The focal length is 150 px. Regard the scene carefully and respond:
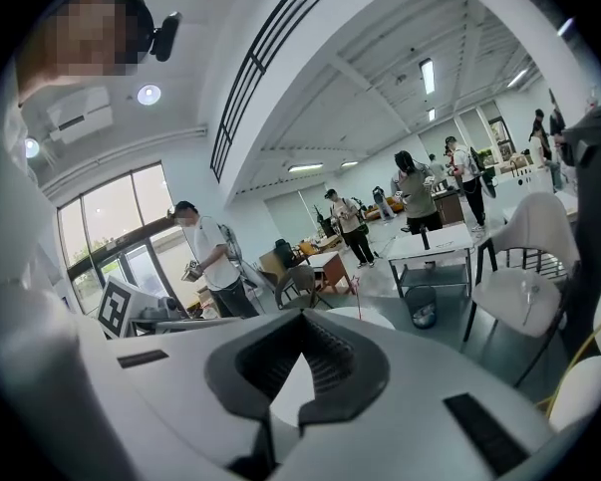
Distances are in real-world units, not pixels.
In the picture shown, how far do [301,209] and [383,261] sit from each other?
3532mm

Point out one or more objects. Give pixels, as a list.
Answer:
- stick (355,286)

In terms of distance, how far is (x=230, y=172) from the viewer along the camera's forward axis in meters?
2.65

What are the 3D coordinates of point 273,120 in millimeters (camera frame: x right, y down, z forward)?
(-337, -1452, 1531)

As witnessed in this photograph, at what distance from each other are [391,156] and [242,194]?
521.2 cm

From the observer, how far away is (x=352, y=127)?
2863mm

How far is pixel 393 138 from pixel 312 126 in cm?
368.3

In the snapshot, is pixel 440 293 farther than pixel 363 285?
No

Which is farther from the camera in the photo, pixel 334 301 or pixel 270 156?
pixel 270 156

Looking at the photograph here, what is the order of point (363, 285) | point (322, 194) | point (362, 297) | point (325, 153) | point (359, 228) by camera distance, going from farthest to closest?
1. point (322, 194)
2. point (325, 153)
3. point (359, 228)
4. point (363, 285)
5. point (362, 297)

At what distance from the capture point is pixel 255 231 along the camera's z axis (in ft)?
13.83

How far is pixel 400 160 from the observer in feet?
4.30

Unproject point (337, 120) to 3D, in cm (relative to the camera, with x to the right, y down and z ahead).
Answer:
(71.1, -234.1, 243.0)

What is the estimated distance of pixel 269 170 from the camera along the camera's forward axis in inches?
140.67

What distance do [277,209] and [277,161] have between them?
1.85 metres

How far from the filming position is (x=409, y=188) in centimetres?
145.2

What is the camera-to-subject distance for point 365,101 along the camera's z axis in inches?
76.71

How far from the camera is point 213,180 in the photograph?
3.71 metres
